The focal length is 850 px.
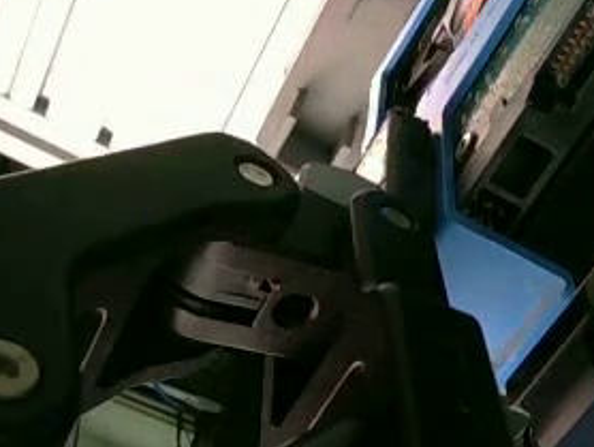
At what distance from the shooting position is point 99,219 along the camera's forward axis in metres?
0.096

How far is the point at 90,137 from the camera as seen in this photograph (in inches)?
21.03

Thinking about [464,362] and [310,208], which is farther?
[310,208]

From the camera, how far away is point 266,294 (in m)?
0.111

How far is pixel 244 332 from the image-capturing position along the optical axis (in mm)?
114

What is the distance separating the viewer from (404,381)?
85 mm

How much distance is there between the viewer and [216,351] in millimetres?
116

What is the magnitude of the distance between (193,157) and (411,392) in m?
0.045

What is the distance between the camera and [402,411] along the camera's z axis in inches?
3.23

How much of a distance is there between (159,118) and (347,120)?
0.371 feet

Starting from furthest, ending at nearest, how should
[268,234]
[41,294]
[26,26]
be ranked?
[26,26]
[268,234]
[41,294]

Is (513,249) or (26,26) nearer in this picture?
(513,249)

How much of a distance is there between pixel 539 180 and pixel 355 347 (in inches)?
1.83

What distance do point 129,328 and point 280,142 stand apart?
379 millimetres

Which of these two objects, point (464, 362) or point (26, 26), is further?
point (26, 26)

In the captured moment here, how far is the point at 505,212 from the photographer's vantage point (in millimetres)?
131

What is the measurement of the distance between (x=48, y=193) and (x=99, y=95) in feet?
1.434

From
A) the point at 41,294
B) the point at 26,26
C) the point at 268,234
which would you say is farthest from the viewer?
the point at 26,26

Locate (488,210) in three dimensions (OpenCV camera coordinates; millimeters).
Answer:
(30, -2, 132)

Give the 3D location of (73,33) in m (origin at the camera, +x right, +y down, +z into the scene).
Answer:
(-0.123, -0.106, 0.503)

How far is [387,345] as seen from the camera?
0.091 m

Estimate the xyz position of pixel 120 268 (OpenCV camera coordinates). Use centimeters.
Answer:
(-1.9, 0.5, 9.5)

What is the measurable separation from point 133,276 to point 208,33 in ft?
1.339
